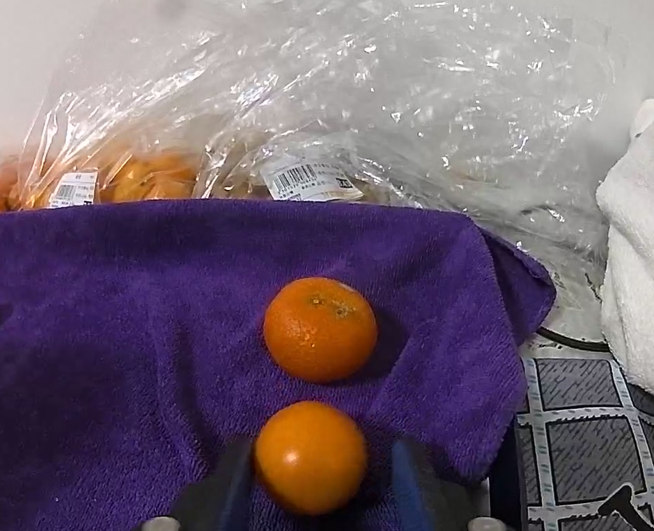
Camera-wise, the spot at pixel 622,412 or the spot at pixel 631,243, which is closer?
spot at pixel 622,412
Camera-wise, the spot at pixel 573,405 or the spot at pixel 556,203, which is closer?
spot at pixel 573,405
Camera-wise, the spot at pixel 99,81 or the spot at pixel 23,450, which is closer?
spot at pixel 23,450
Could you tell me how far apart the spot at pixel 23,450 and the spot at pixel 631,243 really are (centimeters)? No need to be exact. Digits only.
29
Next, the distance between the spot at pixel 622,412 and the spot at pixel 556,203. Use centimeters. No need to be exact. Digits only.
16
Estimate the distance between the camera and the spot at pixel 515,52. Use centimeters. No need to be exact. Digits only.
22
